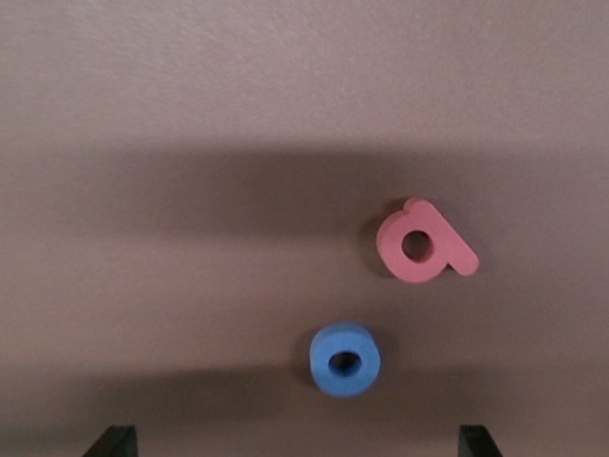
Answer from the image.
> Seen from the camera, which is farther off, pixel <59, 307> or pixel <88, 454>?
Pixel <59, 307>.
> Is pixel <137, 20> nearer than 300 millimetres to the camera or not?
Yes.
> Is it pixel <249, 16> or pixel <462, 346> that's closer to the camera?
Pixel <249, 16>.
